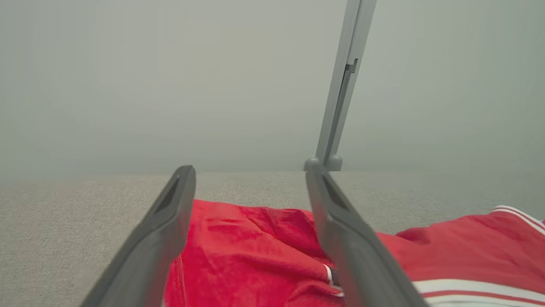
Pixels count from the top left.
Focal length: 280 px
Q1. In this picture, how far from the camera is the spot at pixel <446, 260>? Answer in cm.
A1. about 24.2 cm

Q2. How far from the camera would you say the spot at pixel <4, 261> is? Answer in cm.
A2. about 24.3 cm

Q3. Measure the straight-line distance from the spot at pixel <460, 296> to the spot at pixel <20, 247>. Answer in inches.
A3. about 16.0 in

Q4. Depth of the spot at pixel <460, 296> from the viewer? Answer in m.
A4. about 0.226 m

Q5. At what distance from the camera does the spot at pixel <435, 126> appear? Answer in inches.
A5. about 32.7 in

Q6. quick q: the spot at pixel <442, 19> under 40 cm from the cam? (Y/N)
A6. N

